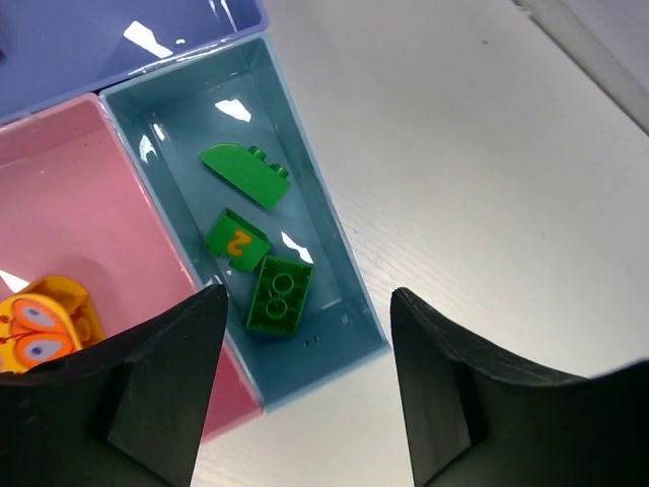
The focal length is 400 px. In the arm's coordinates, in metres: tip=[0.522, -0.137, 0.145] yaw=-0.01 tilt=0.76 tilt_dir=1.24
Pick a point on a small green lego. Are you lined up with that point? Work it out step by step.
Small green lego: pixel (282, 284)
Where the gripper would land if lowered vertically: (269, 254)
Error right in the picture ≈ 0.009 m
Error up in the picture ≈ -0.021 m
Picture right, in the arm's axes = (cos(yaw), sin(yaw)) = (cos(-0.01), sin(-0.01)) = (1.000, -0.010)
Picture up, in the arm's axes = (-sin(yaw), cos(yaw)) = (0.010, 1.000)
Move = error right · picture right + error up · picture up = 0.009 · (1.000, -0.010) + (-0.021) · (0.010, 1.000) = (0.009, -0.021) m
Target = tip + move = (0.522, -0.137) + (0.009, -0.021) = (0.531, -0.158) m
Length of the move = √(0.009² + (-0.021)²) = 0.023 m
Lined up (within 0.02 m)? 0.023 ≥ 0.02, so no
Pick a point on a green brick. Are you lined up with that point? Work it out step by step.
Green brick: pixel (235, 238)
Where the gripper would land if lowered vertically: (269, 254)
Error right in the picture ≈ -0.019 m
Error up in the picture ≈ 0.010 m
Picture right, in the arm's axes = (cos(yaw), sin(yaw)) = (cos(-0.01), sin(-0.01)) = (1.000, -0.010)
Picture up, in the arm's axes = (-sin(yaw), cos(yaw)) = (0.010, 1.000)
Move = error right · picture right + error up · picture up = -0.019 · (1.000, -0.010) + 0.010 · (0.010, 1.000) = (-0.019, 0.010) m
Target = tip + move = (0.522, -0.137) + (-0.019, 0.010) = (0.503, -0.127) m
Length of the move = √((-0.019)² + 0.010²) = 0.021 m
Lined up (within 0.02 m)? 0.021 ≥ 0.02, so no
